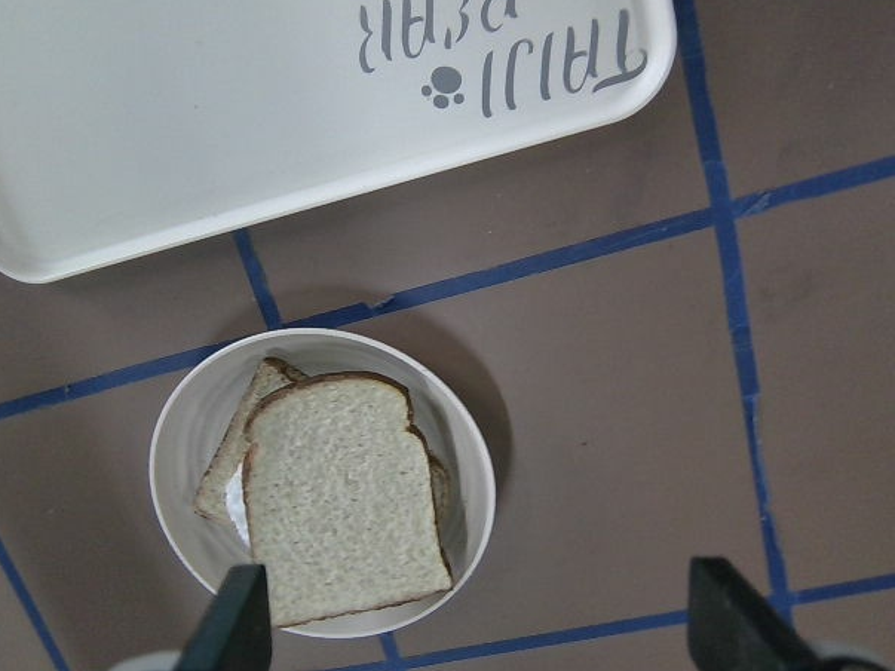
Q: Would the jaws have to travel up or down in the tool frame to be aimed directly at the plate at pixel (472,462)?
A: down
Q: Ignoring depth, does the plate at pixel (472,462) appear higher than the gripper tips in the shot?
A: yes
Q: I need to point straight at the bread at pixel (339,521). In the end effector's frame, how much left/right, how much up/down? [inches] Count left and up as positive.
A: 2.3, -2.6
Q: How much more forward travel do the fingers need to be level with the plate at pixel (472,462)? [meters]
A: 0.223
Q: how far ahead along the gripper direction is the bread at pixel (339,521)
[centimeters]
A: 20.8
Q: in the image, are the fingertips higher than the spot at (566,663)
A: yes
